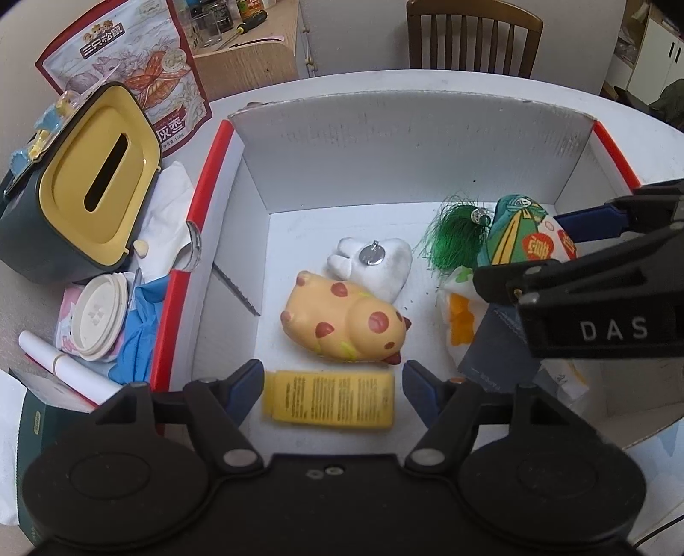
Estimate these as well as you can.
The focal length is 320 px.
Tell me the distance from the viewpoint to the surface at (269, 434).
about 190 millimetres
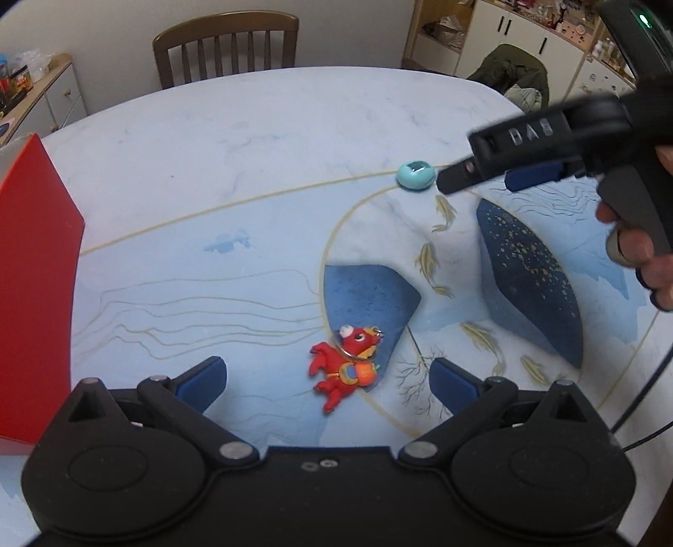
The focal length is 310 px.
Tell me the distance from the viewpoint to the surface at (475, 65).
about 1742 millimetres
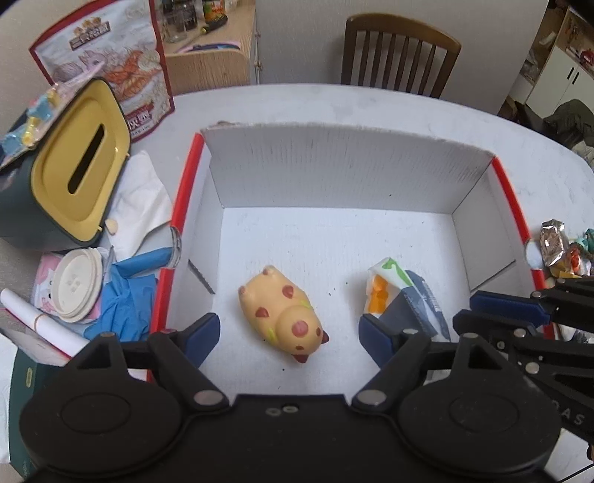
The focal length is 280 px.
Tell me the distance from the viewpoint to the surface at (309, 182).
about 253 millimetres
